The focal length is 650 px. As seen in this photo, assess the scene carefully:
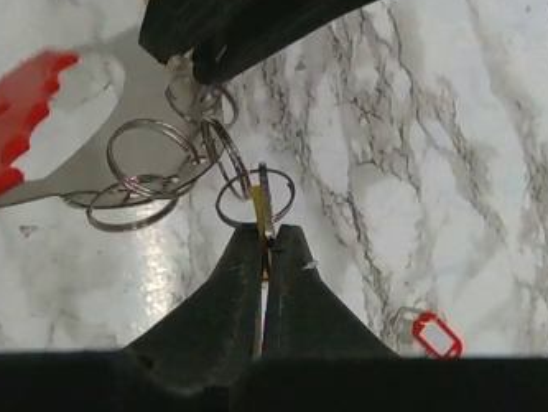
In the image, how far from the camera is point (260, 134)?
393 millimetres

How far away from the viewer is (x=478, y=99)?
442 mm

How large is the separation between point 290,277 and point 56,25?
28.6 cm

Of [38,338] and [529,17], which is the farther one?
[529,17]

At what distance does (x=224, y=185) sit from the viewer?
384 mm

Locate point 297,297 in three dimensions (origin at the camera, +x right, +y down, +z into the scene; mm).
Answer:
(4, 14, 101)

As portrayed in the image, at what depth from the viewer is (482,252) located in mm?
463

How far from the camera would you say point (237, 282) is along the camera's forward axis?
0.352 feet

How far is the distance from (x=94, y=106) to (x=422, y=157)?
0.704ft

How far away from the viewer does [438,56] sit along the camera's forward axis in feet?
1.397

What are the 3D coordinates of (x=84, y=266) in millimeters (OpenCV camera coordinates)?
(-106, 33, 372)

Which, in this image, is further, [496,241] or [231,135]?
[496,241]

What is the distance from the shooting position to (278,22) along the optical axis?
0.449 feet

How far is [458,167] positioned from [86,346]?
0.873 feet

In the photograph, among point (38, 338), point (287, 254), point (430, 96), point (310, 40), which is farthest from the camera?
point (430, 96)

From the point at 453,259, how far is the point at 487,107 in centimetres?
10.9

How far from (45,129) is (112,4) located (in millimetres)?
78

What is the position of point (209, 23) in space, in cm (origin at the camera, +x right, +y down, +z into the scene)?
(-1.3, -3.8, 13.4)

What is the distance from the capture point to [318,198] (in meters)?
0.413

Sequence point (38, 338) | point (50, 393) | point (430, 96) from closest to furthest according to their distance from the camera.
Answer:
point (50, 393) < point (38, 338) < point (430, 96)

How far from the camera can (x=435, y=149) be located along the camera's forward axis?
43.6 centimetres

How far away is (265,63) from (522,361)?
0.366 m

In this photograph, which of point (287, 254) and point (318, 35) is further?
point (318, 35)
